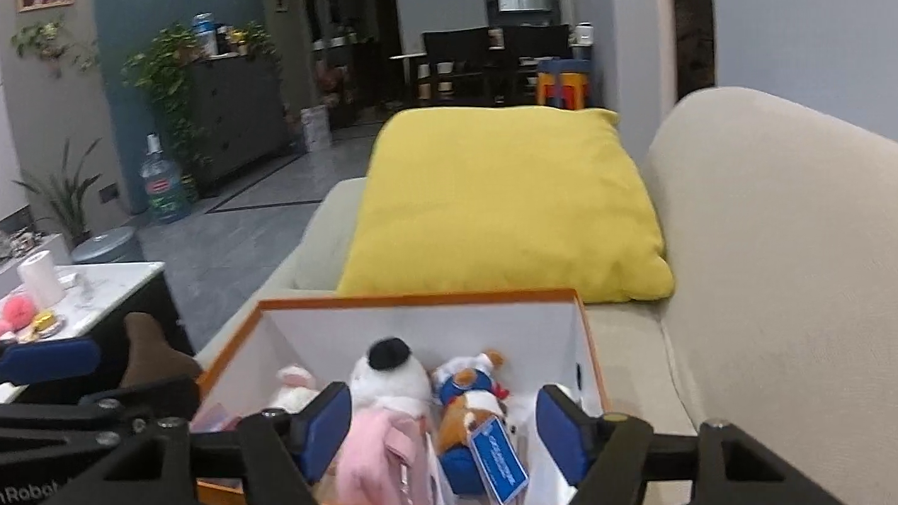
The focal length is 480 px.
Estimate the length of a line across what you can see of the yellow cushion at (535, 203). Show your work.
True size ~ 40.9 cm
Edges: (361, 199), (653, 207)
Size in pixels = sqrt((653 - 361)**2 + (207 - 199)**2) = 292 px
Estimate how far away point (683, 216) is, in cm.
55.2
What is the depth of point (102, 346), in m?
0.728
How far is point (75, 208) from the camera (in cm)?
186.9
